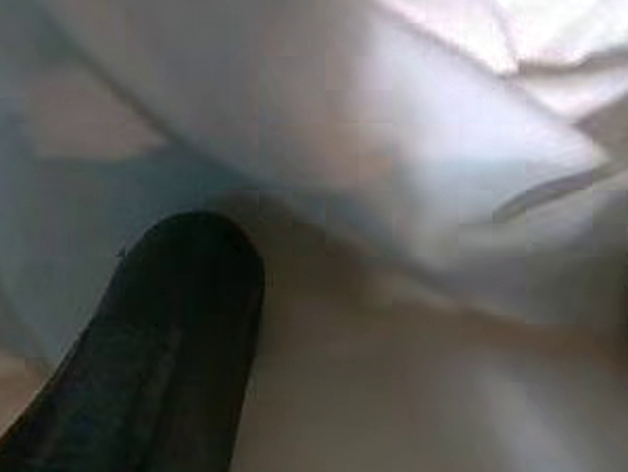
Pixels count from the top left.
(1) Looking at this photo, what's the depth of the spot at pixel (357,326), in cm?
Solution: 10.1 centimeters
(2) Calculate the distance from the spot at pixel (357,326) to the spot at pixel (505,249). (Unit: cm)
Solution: 2.0 centimeters
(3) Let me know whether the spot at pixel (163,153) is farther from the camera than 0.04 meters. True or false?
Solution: True
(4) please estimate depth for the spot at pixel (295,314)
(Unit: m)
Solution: 0.103 meters
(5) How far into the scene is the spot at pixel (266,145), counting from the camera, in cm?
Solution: 9.1 centimeters
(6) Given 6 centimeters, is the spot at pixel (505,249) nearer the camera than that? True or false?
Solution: False
